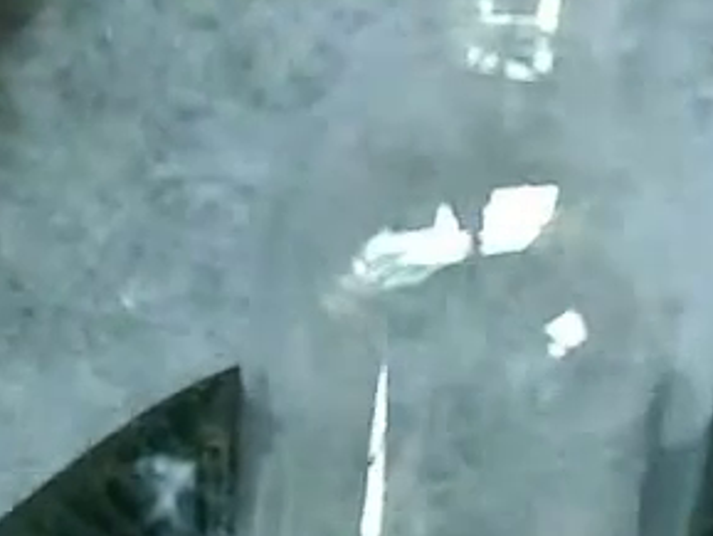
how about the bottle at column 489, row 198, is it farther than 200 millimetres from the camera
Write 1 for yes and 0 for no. 0
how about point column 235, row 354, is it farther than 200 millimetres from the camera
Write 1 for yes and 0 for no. 0
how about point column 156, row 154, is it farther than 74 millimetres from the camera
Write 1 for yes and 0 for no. 1
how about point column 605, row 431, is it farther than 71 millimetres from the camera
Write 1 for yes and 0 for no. 1
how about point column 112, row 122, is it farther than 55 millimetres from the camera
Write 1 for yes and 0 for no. 1
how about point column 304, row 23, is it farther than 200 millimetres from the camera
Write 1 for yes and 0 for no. 0
